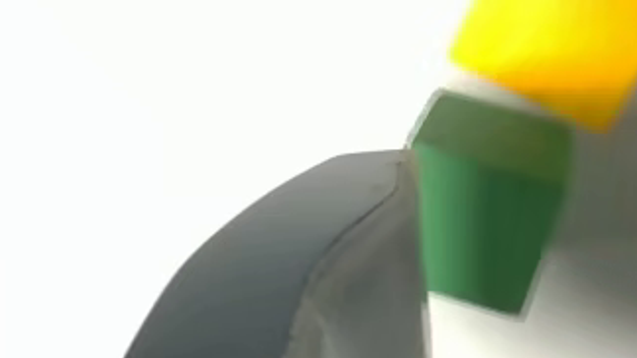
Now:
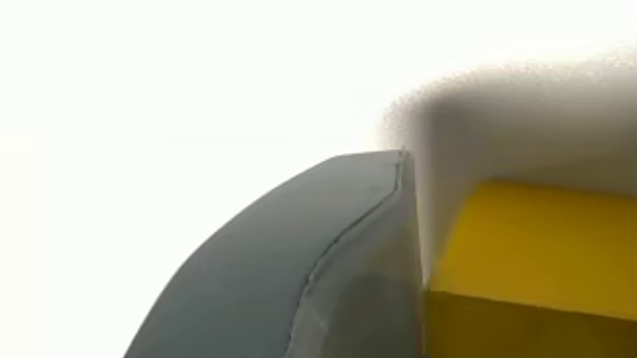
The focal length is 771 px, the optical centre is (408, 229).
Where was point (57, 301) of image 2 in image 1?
[91, 12]
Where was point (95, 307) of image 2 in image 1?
[129, 19]
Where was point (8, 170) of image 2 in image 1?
out of view
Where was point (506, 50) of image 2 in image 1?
out of view
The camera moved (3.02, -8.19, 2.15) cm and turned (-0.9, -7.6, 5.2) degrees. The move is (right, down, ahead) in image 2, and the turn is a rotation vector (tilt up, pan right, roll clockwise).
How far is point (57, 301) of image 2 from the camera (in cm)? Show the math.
Match in image 1: (91, 12)
Lens distortion: small
Without the rotation = (91, 12) rotated by (0.9, 7.6, -5.2) degrees = (186, 33)
Disparity in y = 33 - 301 = -268 px
Pixels from centre = 33 - 229 = -196 px
Depth = (focal length × move down - pixels from centre × move ahead) / disparity = (771 × (-8.19) - (-196) × 2.15) / (-268) = (-6314.49 - (-421.4)) / (-268) = -5893.09 / (-268) = 22.0 cm
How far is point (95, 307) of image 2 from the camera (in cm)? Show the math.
Match in image 1: (129, 19)
Lens distortion: small
Without the rotation = (129, 19) rotated by (0.9, 7.6, -5.2) degrees = (221, 35)
Disparity in y = 35 - 307 = -272 px
Pixels from centre = 35 - 229 = -194 px
Depth = (focal length × move down - pixels from centre × move ahead) / disparity = (771 × (-8.19) - (-194) × 2.15) / (-272) = (-6314.49 - (-417.1)) / (-272) = -5897.39 / (-272) = 21.7 cm
